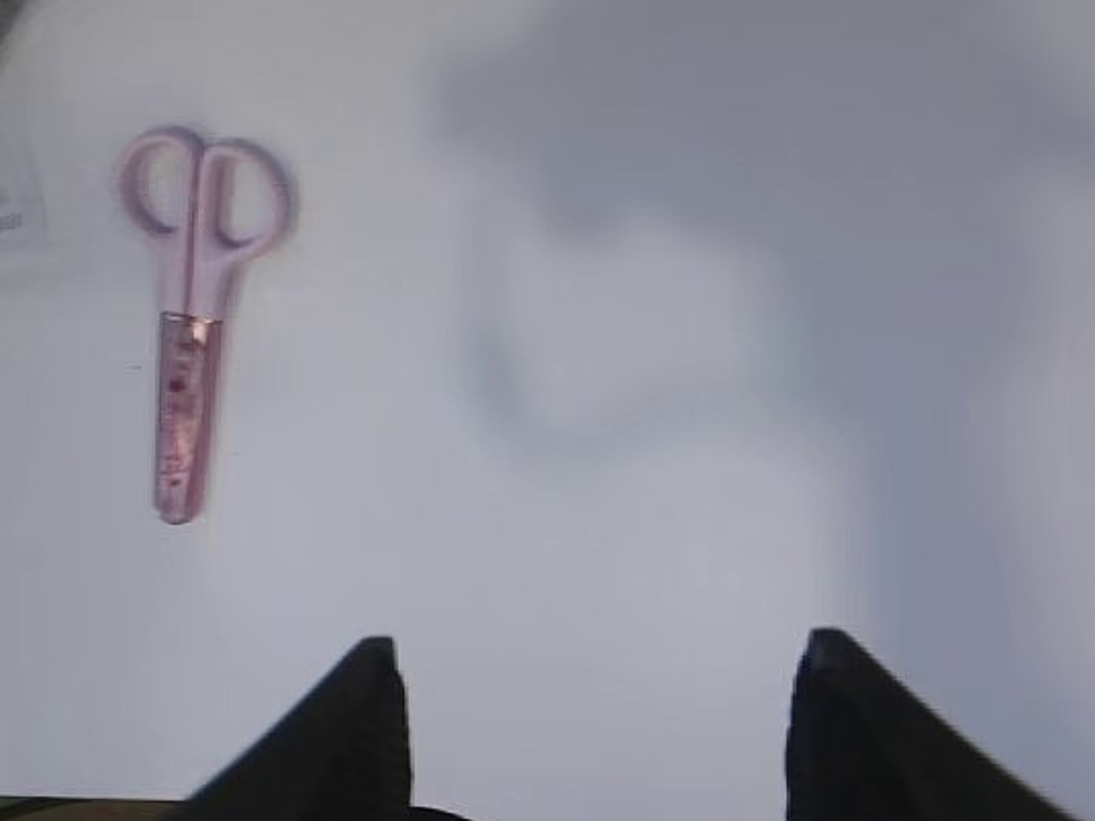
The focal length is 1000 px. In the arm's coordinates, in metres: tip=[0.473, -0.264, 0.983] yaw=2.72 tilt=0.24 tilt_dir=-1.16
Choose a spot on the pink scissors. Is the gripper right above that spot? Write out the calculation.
Pink scissors: at (197, 305)
Where the gripper would land: (691, 375)
Error right in the picture ≈ -0.153 m
Error up in the picture ≈ 0.018 m
Picture right, in the arm's axes = (cos(yaw), sin(yaw)) = (cos(2.72), sin(2.72)) = (-0.912, 0.409)
Picture up, in the arm's axes = (-sin(yaw), cos(yaw)) = (-0.409, -0.912)
Move = error right × picture right + error up × picture up = -0.153 × (-0.912, 0.409) + 0.018 × (-0.409, -0.912) = (0.132, -0.079) m
Target = tip + move = (0.473, -0.264) + (0.132, -0.079) = (0.605, -0.343) m
Distance to move = √(0.132² + (-0.079)²) = 0.154 m
Lined up (within 0.02 m)? 0.154 ≥ 0.02, so no
